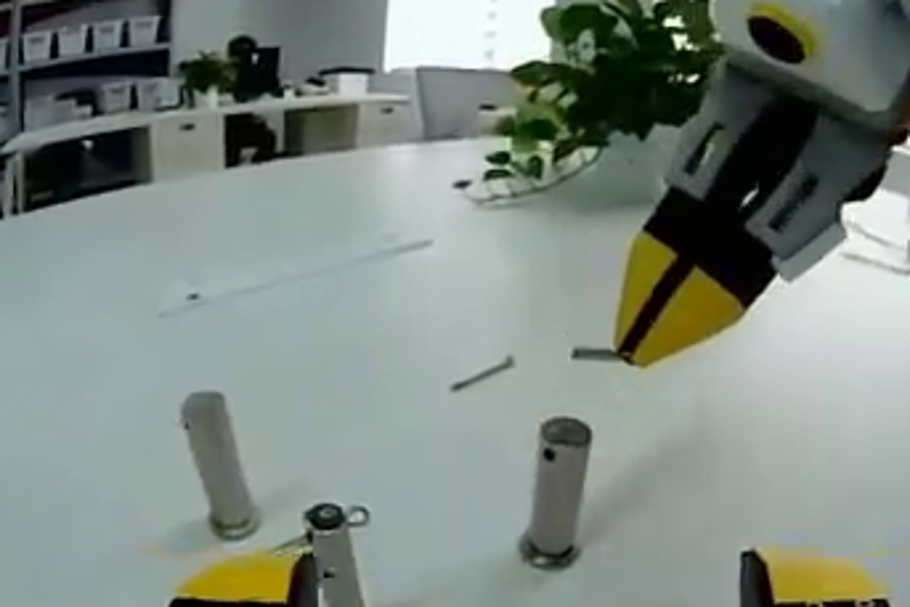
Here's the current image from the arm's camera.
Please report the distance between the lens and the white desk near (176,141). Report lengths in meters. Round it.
I'd say 2.32 m.
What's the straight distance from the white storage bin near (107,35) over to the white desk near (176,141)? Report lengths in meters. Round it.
Roughly 2.53 m in a straight line.
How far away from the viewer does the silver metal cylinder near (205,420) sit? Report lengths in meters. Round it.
It's roughly 0.19 m from the lens.
